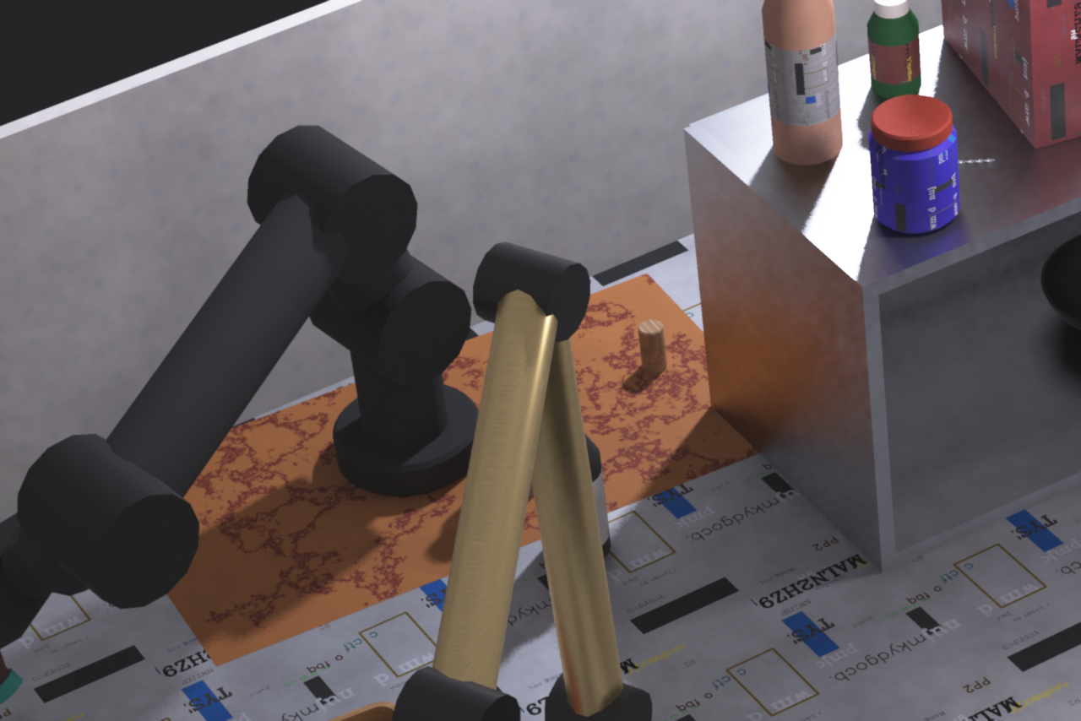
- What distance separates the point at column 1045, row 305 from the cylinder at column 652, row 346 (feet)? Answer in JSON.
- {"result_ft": 1.2}
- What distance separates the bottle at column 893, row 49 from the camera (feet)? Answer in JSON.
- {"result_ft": 11.4}
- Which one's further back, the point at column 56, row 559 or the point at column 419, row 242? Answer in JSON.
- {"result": "point at column 419, row 242"}
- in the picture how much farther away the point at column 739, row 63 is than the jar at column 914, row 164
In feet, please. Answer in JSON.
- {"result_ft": 3.2}
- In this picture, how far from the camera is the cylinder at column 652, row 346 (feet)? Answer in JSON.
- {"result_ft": 12.2}
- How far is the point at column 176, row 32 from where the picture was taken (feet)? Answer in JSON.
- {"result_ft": 20.0}
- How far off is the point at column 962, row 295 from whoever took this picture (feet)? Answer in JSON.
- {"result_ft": 12.3}
